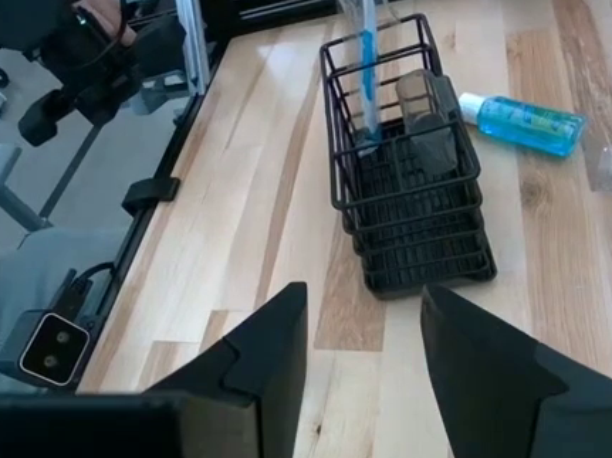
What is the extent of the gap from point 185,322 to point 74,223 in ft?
5.828

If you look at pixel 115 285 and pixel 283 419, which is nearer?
pixel 283 419

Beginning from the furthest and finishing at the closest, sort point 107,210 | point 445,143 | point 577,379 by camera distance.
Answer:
point 107,210 > point 445,143 > point 577,379

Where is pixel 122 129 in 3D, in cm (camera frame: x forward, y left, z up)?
(218.4, 86.2, 46.9)

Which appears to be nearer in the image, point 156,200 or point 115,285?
point 115,285

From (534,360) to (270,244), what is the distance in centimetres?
30.8

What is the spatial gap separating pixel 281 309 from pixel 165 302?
304 mm

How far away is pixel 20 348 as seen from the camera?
322 millimetres

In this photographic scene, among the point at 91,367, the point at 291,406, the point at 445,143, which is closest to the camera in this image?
the point at 291,406

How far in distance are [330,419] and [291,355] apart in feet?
0.698

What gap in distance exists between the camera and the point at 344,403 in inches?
10.82

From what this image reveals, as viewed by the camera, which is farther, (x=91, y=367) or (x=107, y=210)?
(x=107, y=210)

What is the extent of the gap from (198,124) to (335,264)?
25.6 cm

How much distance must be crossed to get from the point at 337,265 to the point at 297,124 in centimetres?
17.0

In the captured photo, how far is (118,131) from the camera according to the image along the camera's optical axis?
2.187m

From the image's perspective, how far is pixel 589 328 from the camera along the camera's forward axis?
25.0 centimetres

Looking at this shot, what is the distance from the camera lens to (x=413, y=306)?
0.294 m

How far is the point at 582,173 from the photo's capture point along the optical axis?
12.01 inches

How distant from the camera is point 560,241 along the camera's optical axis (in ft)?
0.931

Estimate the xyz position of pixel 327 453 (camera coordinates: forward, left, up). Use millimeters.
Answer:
(262, -12, -128)

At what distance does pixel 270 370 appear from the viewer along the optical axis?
66 millimetres

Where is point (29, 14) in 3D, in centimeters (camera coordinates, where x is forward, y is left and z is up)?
(34.9, 20.9, 16.2)

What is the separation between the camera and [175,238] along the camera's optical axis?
0.408 meters
